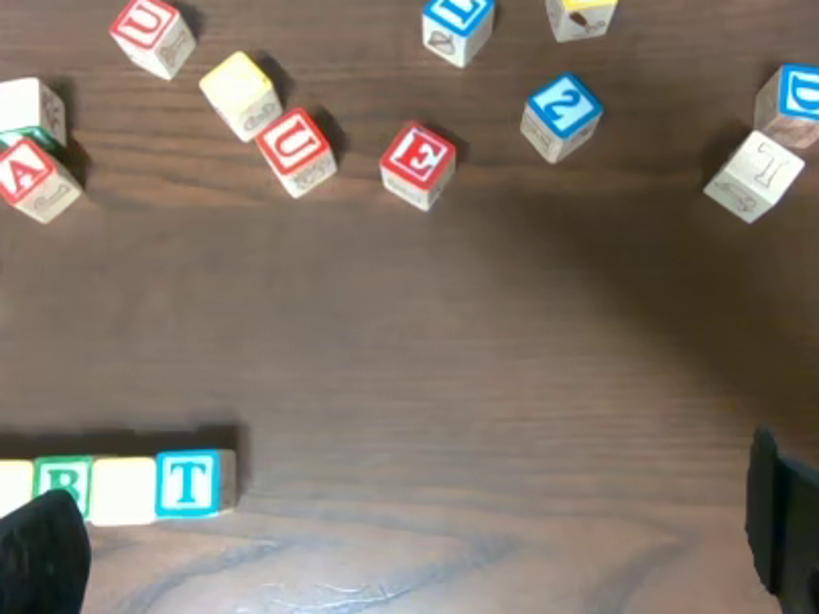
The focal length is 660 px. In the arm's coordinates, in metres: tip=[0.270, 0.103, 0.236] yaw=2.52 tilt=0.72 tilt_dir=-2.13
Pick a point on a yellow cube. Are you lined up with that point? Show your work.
Yellow cube: at (122, 478)
Going straight down, the gripper lands at: (433, 507)
Gap right in the image ≈ -0.145 m
Gap up in the image ≈ 0.012 m
Image right, in the arm's axes = (cos(yaw), sin(yaw)) = (cos(2.52), sin(2.52)) = (-0.813, 0.582)
Image up, in the arm's axes = (-sin(yaw), cos(yaw)) = (-0.582, -0.813)
Move = gap right × image right + gap up × image up = -0.145 × (-0.813, 0.582) + 0.012 × (-0.582, -0.813) = (0.111, -0.094) m
New position = tip + move = (0.270, 0.103) + (0.111, -0.094) = (0.381, 0.009) m
Length of the move = √(0.111² + (-0.094)²) = 0.145 m
Lined up (within 0.02 m)? 0.145 ≥ 0.02, so no
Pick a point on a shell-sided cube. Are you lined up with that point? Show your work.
Shell-sided cube: at (236, 86)
Going straight down, the gripper lands at: (433, 507)
Gap right in the image ≈ -0.103 m
Gap up in the image ≈ 0.216 m
Image right, in the arm's axes = (cos(yaw), sin(yaw)) = (cos(2.52), sin(2.52)) = (-0.813, 0.582)
Image up, in the arm's axes = (-sin(yaw), cos(yaw)) = (-0.582, -0.813)
Move = gap right × image right + gap up × image up = -0.103 × (-0.813, 0.582) + 0.216 × (-0.582, -0.813) = (-0.042, -0.236) m
New position = tip + move = (0.270, 0.103) + (-0.042, -0.236) = (0.228, -0.133) m
Length of the move = √((-0.042)² + (-0.236)²) = 0.240 m
Lined up (within 0.02 m)? 0.240 ≥ 0.02, so no
